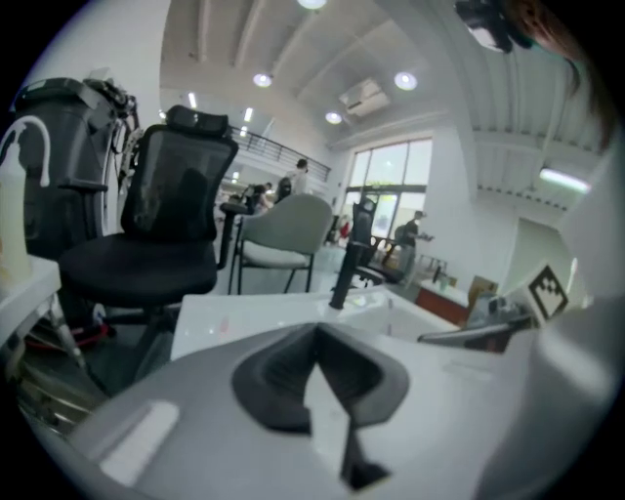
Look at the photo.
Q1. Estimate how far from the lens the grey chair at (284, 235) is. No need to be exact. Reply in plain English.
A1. The grey chair at (284, 235) sits 66 centimetres from the camera.

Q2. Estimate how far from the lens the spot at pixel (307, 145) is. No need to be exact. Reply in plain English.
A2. The spot at pixel (307, 145) sits 570 centimetres from the camera.

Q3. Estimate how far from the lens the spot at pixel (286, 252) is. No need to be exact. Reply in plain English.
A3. The spot at pixel (286, 252) sits 100 centimetres from the camera.

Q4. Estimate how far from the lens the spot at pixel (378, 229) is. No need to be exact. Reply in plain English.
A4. The spot at pixel (378, 229) sits 478 centimetres from the camera.

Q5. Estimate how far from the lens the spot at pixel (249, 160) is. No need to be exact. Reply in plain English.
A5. The spot at pixel (249, 160) sits 471 centimetres from the camera.

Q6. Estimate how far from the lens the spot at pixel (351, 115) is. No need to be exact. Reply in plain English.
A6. The spot at pixel (351, 115) sits 446 centimetres from the camera.

